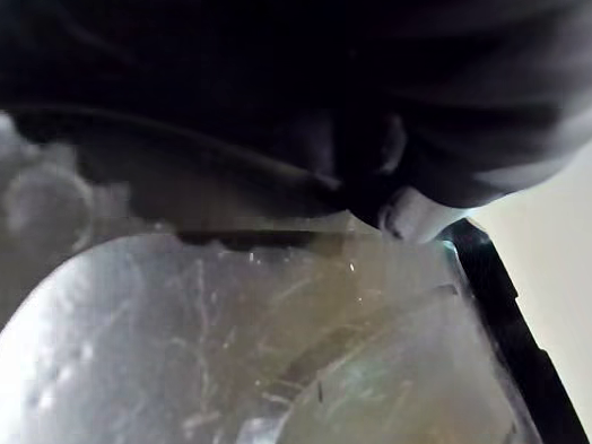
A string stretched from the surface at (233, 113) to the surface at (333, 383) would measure 7.8 centimeters.
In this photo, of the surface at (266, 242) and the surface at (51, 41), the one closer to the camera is the surface at (51, 41).
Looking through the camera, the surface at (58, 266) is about 7.6 centimeters away.
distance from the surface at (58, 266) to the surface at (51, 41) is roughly 4.8 centimeters
